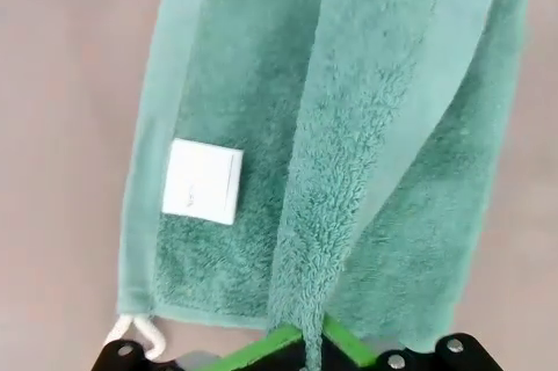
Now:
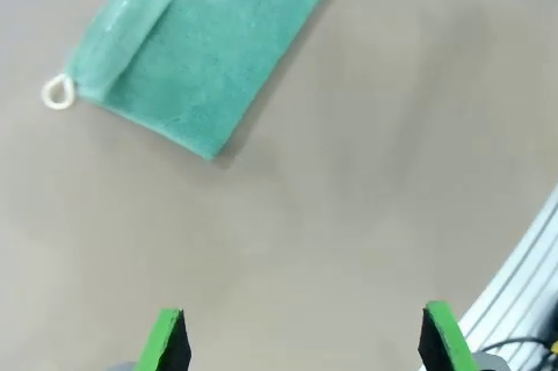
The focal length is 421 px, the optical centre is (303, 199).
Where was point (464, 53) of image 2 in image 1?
out of view
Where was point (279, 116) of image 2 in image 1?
[487, 247]
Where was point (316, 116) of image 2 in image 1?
[528, 226]
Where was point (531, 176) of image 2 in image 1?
out of view
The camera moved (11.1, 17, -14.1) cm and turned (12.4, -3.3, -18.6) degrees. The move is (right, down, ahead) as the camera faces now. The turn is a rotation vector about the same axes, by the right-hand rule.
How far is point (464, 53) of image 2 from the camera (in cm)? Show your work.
In image 1: out of view, so can't triangulate
Depth by eye ≈ 34.7 cm
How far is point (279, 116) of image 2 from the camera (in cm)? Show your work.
In image 1: (487, 247)
Lens distortion: too large to triangulate
Depth by eye ≈ 33.6 cm
